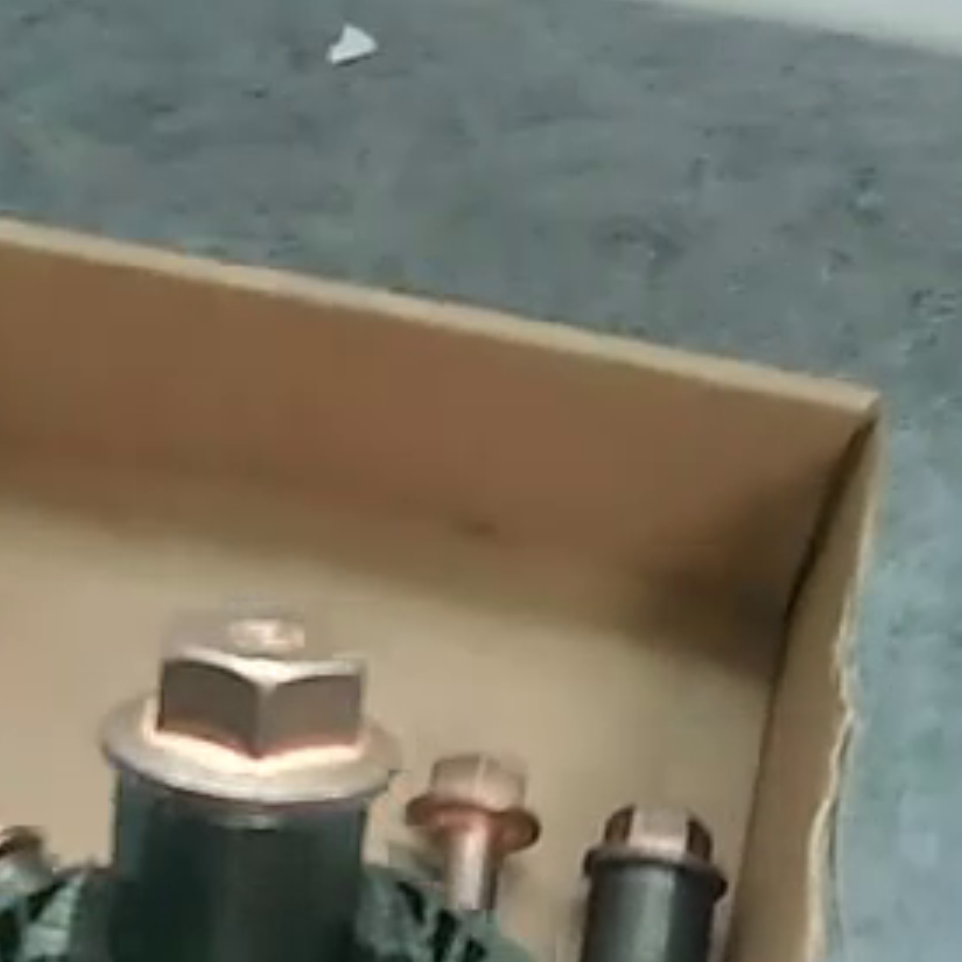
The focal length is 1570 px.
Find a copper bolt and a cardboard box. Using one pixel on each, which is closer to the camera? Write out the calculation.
Copper bolt: at (474, 820), depth ≈ 22.9 cm
Cardboard box: at (582, 540), depth ≈ 26.7 cm
Depths: 22.9 < 26.7
Closer to the camera: copper bolt
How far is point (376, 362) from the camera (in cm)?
24.7
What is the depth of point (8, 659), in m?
0.27
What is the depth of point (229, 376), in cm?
25.9
